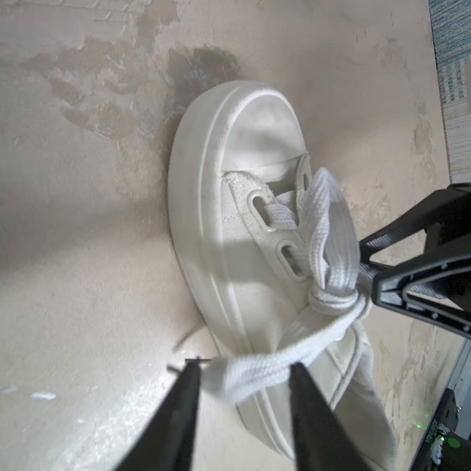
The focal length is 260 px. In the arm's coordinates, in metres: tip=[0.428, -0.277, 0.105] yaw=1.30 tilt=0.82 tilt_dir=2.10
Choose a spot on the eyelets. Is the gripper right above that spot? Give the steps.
Eyelets: at (259, 212)
Where the gripper would land: (159, 327)
Gap right in the picture ≈ 0.039 m
Gap up in the picture ≈ 0.064 m
Picture right, in the arm's axes = (cos(yaw), sin(yaw)) = (cos(1.30), sin(1.30)) = (0.267, 0.964)
Picture up, in the arm's axes = (-sin(yaw), cos(yaw)) = (-0.964, 0.267)
Move = gap right × picture right + gap up × picture up = 0.039 × (0.267, 0.964) + 0.064 × (-0.964, 0.267) = (-0.051, 0.055) m
New position = tip + move = (0.428, -0.277) + (-0.051, 0.055) = (0.377, -0.222) m
Length of the move = √((-0.051)² + 0.055²) = 0.075 m
Lined up (within 0.02 m)? 0.075 ≥ 0.02, so no
